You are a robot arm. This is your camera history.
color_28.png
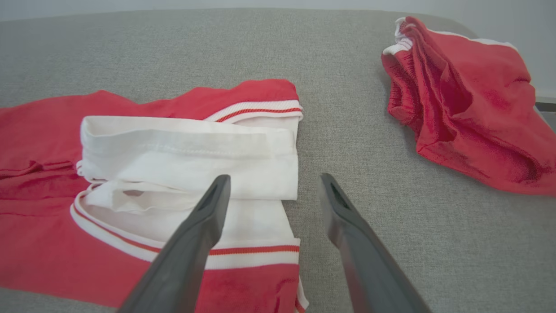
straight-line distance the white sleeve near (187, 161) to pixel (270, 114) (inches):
2.7
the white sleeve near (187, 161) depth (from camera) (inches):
5.6
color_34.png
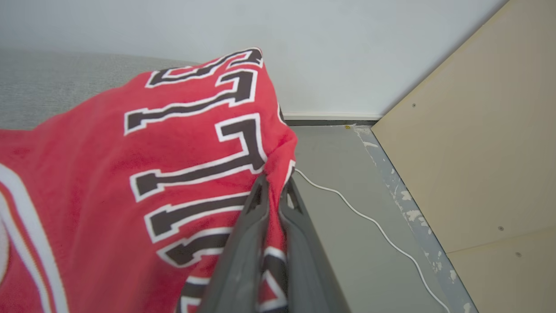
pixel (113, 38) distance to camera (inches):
16.4
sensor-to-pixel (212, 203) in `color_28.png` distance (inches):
3.5
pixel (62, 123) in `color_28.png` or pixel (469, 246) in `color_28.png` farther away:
pixel (62, 123) in `color_28.png`
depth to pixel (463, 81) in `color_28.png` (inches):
5.7
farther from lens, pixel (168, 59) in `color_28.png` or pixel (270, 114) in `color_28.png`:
pixel (168, 59) in `color_28.png`
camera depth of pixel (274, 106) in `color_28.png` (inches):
6.7
